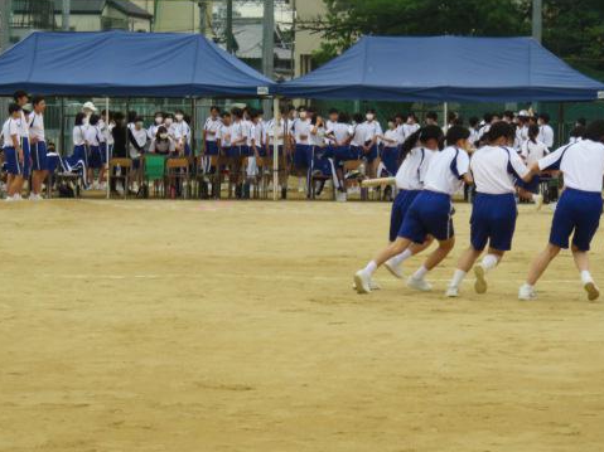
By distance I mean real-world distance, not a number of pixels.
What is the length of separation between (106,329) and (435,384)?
3570mm

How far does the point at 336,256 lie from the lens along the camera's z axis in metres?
20.2

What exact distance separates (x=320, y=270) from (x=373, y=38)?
17028 mm

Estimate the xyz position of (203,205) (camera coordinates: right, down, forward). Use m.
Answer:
(-1.88, -0.39, 31.43)

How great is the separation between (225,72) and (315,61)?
35.8m

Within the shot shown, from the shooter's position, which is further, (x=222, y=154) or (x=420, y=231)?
(x=222, y=154)

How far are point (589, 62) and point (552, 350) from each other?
4456cm

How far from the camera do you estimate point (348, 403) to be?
9.35 m

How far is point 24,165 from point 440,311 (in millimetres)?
18503

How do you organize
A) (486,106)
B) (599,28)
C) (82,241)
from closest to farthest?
(82,241) → (486,106) → (599,28)

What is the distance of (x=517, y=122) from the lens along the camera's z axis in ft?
113

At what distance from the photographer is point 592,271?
59.9ft

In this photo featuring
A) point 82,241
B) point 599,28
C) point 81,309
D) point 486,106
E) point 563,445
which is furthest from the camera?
point 599,28

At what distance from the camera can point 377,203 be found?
109 feet

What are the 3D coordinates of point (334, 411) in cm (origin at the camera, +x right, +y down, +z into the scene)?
(18, 102, 911)

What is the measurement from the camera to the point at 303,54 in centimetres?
7774

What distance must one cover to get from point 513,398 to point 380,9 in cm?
4787

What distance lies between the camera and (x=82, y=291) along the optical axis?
15578 millimetres

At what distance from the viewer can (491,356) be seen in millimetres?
11232

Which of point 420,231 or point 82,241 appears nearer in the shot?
point 420,231

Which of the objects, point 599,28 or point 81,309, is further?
point 599,28

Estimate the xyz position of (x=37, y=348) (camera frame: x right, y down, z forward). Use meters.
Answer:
(-1.87, 0.86, 11.61)

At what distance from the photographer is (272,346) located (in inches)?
462
